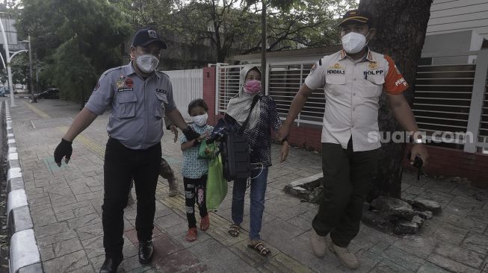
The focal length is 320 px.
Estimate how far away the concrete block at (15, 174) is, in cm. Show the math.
Opposite edges: (7, 173), (22, 173)
Real size ≈ 24.6 cm
Size in the image = 22 − 7 = 15 px
Distance from the camera = focal length × real size ÷ size in the image = 320 × 24.6 ÷ 15 = 524.8 cm
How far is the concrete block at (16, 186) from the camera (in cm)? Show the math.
Opposite edges: (6, 187), (23, 182)
Real size ≈ 26.8 cm
Size in the image = √((23 − 6)² + (187 − 182)²) = 18 px
Distance from the camera = focal length × real size ÷ size in the image = 320 × 26.8 ÷ 18 = 476.4 cm
